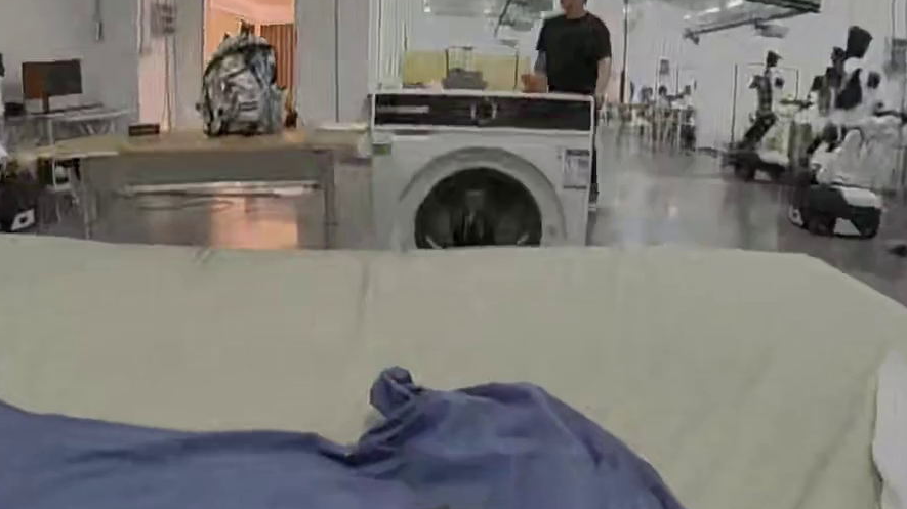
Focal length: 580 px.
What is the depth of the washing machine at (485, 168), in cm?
155.0
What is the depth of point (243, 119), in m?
1.443
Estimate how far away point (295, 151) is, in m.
1.358
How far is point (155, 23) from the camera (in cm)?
561.3
